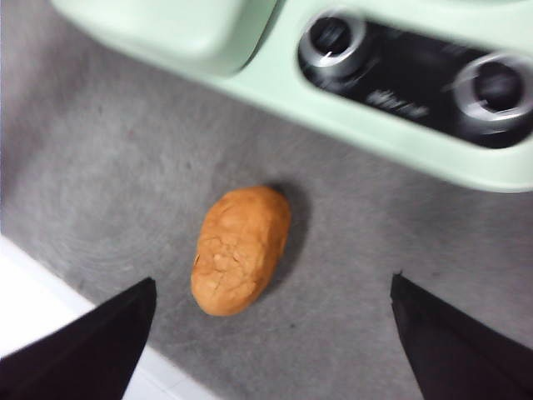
(1) What is the depth gap between the gripper fingertips and the potato, along the approach direction only?
1) 6.5 cm
2) 10.9 cm
3) 30.6 cm
4) 18.3 cm
Solution: 2
(2) Should the jaws be shifted right to match up with the potato?
1) Yes
2) No
Solution: 2
